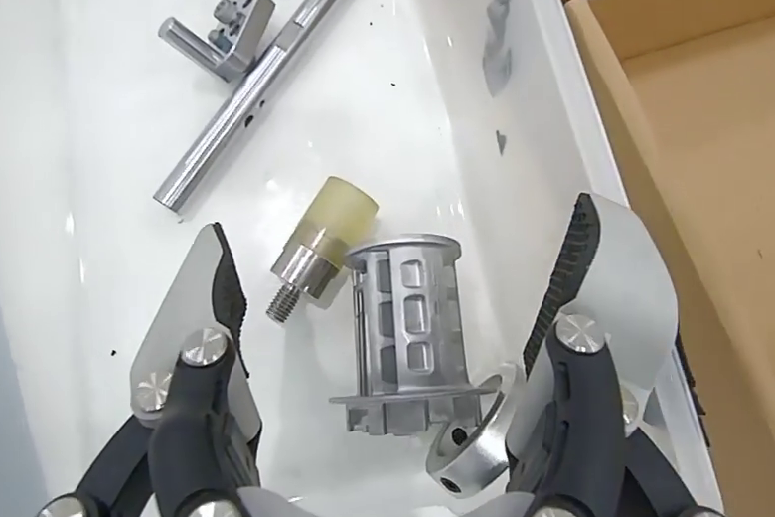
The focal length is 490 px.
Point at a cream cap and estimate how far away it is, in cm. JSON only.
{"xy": [319, 246], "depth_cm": 18.6}
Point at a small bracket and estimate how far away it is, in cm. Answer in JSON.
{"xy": [234, 31], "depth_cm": 21.5}
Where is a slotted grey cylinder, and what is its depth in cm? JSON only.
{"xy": [408, 329], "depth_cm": 16.1}
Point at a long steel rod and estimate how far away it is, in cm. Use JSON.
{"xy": [261, 78], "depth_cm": 21.9}
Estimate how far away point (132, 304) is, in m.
0.20
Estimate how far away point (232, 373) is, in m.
0.09
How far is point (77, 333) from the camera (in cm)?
19.4
